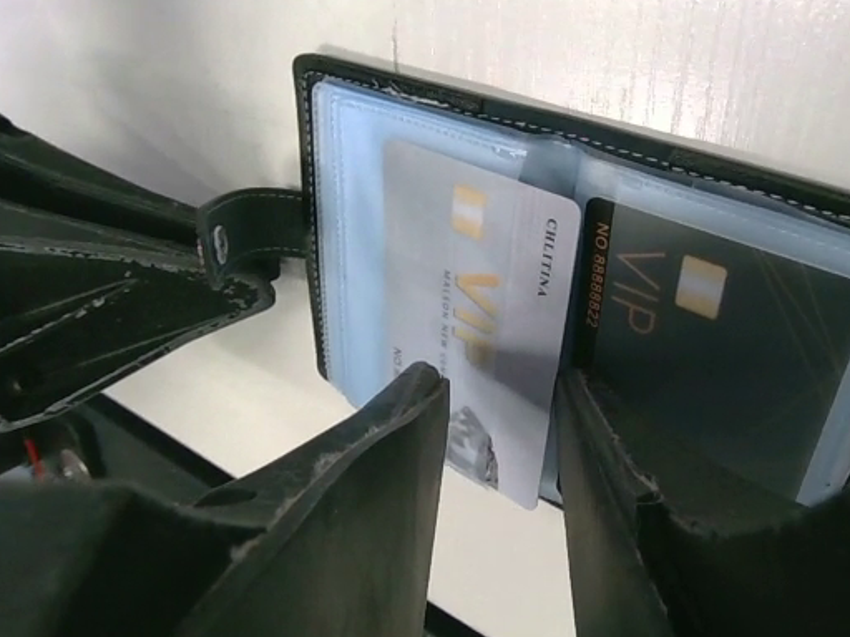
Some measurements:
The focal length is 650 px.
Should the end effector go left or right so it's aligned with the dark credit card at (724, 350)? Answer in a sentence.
Aligning the TCP with the dark credit card at (724, 350) requires a shift to the right.
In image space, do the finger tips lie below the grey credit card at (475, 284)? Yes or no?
Yes.
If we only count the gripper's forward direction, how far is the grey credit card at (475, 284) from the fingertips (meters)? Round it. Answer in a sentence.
The forward distance from the fingertips along the gripper's axis to the grey credit card at (475, 284) is 0.02 m.
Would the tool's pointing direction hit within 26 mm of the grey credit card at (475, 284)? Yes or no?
yes
